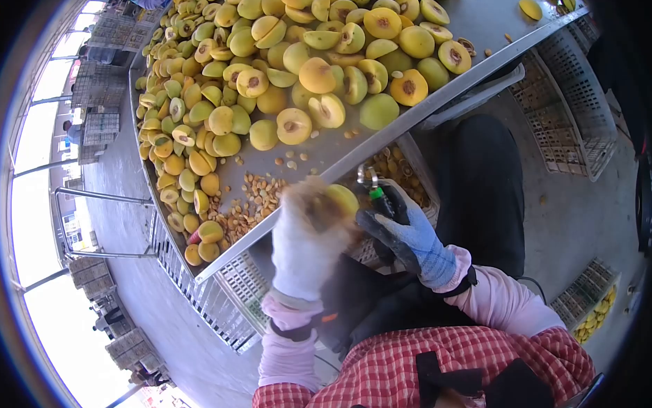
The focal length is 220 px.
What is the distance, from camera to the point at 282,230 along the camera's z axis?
0.243m

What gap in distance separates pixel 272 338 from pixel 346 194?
22.8 cm

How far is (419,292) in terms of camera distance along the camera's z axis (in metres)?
0.322

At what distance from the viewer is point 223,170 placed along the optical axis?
44.3 cm

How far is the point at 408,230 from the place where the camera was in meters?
0.220

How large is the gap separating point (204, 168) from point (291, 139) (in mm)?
228

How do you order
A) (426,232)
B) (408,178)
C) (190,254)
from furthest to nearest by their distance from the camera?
(408,178)
(190,254)
(426,232)

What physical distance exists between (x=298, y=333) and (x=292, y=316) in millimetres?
50

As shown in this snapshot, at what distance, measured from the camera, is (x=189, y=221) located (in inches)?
19.41

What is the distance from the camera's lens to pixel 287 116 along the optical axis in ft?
1.083

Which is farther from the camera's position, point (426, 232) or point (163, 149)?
point (163, 149)

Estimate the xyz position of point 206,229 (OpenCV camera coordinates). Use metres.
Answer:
(-0.269, 0.057, 0.428)

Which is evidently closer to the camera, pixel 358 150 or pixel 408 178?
pixel 358 150

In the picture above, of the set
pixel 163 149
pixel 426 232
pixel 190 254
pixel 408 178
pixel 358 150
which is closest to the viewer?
pixel 426 232

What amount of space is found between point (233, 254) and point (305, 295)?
0.765 feet

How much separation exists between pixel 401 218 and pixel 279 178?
0.243m

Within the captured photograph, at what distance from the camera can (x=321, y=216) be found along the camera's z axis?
27.7cm

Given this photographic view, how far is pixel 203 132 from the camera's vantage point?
387 mm

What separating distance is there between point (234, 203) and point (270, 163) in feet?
0.430

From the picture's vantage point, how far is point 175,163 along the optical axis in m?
0.427

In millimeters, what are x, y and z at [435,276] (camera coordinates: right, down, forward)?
(131, 86, 222)

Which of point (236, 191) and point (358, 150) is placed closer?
point (358, 150)

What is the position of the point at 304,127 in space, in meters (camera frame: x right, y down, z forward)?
(-0.035, -0.125, 0.335)
